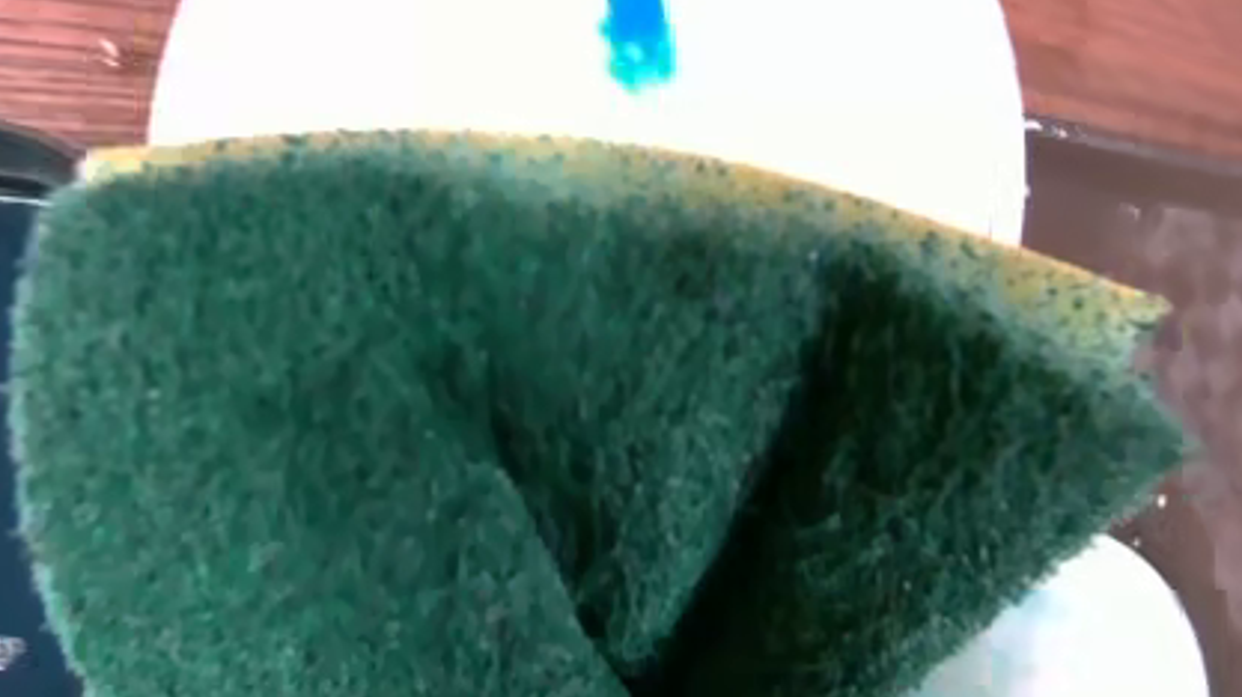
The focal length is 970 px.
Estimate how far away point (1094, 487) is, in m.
0.068
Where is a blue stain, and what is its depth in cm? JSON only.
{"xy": [632, 28], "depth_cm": 20.0}
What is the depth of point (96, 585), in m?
0.070
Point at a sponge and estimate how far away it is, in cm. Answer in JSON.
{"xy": [561, 445], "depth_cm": 7.7}
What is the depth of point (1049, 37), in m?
0.264
